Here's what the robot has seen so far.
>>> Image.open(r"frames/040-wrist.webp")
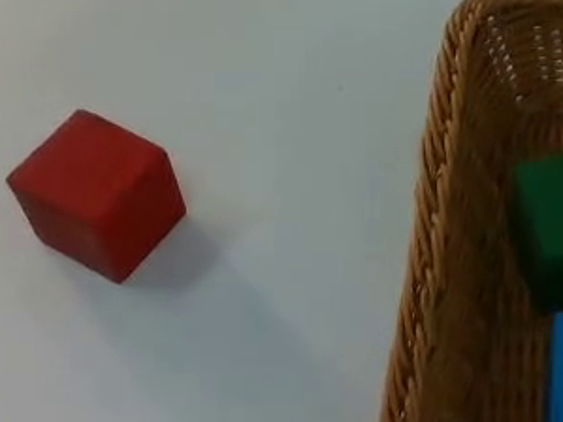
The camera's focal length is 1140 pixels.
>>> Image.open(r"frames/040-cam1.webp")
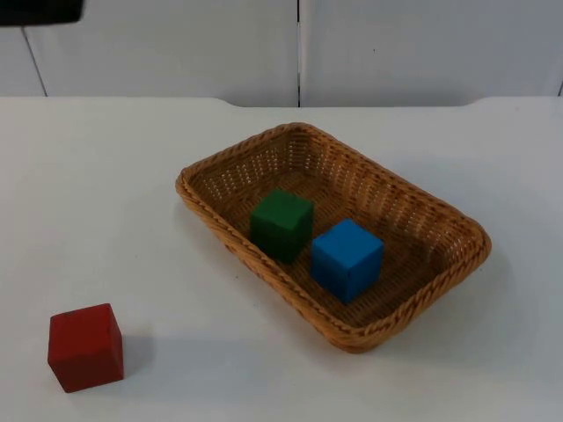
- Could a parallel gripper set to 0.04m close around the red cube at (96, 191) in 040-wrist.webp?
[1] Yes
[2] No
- 2
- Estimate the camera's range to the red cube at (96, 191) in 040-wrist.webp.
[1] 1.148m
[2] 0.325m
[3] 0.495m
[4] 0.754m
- 3
